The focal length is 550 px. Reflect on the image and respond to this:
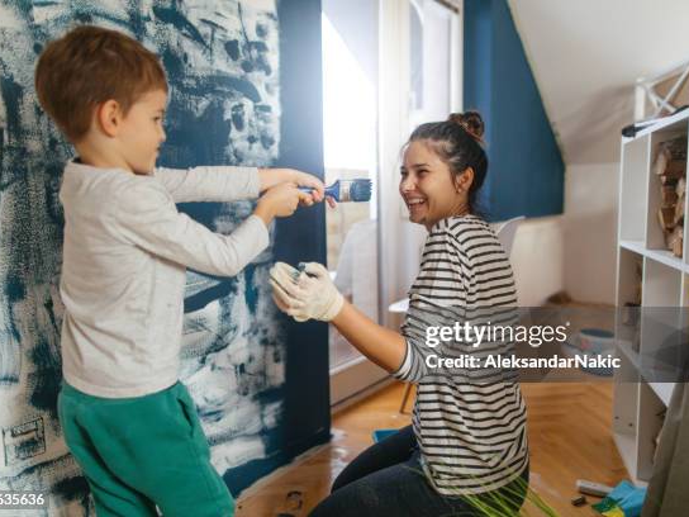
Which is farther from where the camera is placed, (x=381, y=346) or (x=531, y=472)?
(x=531, y=472)

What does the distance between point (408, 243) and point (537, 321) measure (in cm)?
109

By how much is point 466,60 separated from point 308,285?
2789 millimetres

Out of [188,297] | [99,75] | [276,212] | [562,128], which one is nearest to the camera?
[99,75]

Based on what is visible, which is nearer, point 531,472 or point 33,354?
point 33,354

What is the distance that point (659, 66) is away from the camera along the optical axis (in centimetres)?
342

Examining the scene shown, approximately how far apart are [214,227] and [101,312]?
70cm

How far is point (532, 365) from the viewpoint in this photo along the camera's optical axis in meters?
2.10

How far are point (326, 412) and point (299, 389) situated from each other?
0.72 ft

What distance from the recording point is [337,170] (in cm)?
236

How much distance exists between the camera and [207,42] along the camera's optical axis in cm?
151

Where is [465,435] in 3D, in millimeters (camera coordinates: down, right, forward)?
(326, 223, 1026)

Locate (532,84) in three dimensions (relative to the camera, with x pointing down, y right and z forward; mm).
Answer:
(-1179, 1273, 3765)

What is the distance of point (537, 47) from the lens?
358 cm

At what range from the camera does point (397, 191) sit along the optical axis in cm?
277

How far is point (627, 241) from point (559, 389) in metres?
0.92

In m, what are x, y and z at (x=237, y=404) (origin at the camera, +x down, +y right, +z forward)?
(0.45, -0.33, 1.71)

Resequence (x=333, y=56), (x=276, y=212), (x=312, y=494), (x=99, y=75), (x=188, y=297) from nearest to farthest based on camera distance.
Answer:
(x=99, y=75) → (x=276, y=212) → (x=188, y=297) → (x=312, y=494) → (x=333, y=56)

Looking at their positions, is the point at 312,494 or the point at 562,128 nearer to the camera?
the point at 312,494

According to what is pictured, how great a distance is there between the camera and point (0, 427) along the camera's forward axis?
1.13 m

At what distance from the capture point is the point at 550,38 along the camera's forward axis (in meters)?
3.49

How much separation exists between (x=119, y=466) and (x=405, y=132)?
2245 millimetres

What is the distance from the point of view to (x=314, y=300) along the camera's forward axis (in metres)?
0.93
